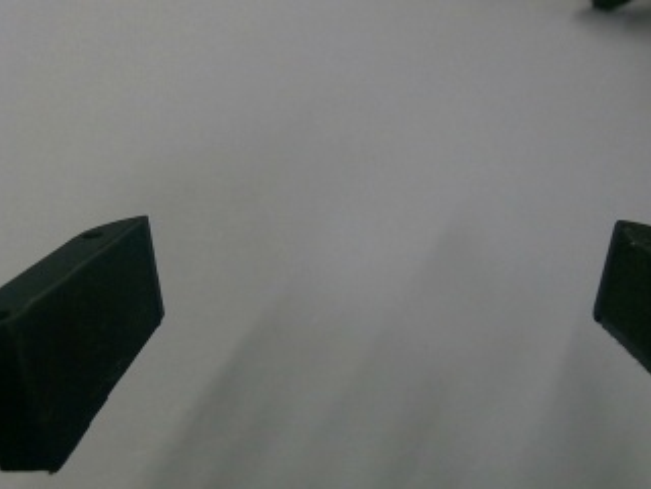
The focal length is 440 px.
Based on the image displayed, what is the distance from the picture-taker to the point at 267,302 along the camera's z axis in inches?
5.63

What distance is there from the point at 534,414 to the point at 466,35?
16.0 cm

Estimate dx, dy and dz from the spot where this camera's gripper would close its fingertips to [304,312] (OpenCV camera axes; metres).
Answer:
(-0.023, 0.015, 0.029)

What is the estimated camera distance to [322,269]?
14.7cm

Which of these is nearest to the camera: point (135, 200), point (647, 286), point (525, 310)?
point (647, 286)

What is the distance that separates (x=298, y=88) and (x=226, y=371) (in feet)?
0.38

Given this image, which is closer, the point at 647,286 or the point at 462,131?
the point at 647,286

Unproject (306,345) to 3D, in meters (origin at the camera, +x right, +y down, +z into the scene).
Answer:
(-0.006, 0.031, 0.136)

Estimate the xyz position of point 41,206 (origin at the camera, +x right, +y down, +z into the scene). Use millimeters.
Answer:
(-101, -13, 162)

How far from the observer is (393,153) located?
0.17 meters

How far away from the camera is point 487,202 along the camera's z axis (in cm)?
15.5

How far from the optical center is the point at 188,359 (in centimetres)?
13.6

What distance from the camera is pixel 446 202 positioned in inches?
6.11

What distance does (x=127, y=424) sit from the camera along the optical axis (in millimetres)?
128

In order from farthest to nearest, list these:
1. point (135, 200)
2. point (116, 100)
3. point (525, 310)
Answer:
1. point (116, 100)
2. point (135, 200)
3. point (525, 310)

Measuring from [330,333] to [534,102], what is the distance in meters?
0.13

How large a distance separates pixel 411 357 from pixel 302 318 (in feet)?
0.12

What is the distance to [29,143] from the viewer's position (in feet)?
0.57

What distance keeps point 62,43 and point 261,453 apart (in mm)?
194

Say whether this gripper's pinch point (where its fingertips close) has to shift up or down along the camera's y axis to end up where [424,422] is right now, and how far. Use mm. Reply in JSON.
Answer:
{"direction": "down", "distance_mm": 45}

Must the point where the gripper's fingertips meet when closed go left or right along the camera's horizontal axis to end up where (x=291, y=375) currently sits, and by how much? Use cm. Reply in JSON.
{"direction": "left", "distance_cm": 2.6}

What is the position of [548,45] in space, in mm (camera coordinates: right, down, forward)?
(100, -89, 192)

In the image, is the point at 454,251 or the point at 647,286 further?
the point at 454,251

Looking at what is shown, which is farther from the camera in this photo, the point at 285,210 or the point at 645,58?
the point at 645,58

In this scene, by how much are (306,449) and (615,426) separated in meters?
0.09

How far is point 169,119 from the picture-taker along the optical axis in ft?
0.58

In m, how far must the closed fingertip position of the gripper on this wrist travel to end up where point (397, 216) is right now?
0.05
